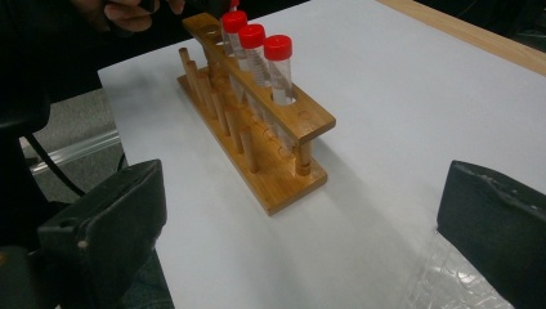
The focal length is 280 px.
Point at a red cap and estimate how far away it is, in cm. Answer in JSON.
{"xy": [277, 43], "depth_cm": 19.8}
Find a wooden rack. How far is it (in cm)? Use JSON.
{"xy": [283, 175], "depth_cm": 26.7}
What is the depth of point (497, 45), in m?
0.444
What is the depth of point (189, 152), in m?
0.313
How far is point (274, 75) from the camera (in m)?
0.215
